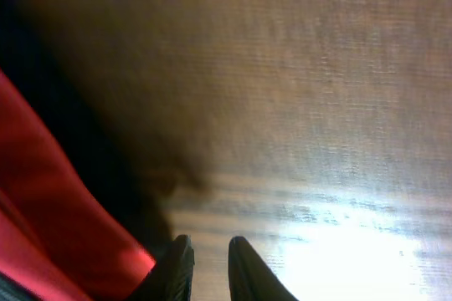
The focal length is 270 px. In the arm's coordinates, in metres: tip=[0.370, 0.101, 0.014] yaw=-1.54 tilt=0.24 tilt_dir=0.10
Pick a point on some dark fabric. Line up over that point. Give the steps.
Dark fabric: pixel (12, 44)
Where the gripper would land: (210, 219)
Gap right in the picture ~ -0.078 m
Gap up in the picture ~ 0.072 m
Picture right, in the arm's axes = (cos(yaw), sin(yaw)) = (cos(-1.54), sin(-1.54)) = (0.031, -1.000)
Picture up, in the arm's axes = (-sin(yaw), cos(yaw)) = (1.000, 0.031)
Move = gap right * picture right + gap up * picture up = -0.078 * (0.031, -1.000) + 0.072 * (1.000, 0.031) = (0.070, 0.080) m
New position = tip + move = (0.370, 0.101) + (0.070, 0.080) = (0.440, 0.181) m
Distance to move = sqrt(0.070**2 + 0.080**2) = 0.106 m
Lined up already (within 0.02 m)? 0.106 >= 0.02, so no
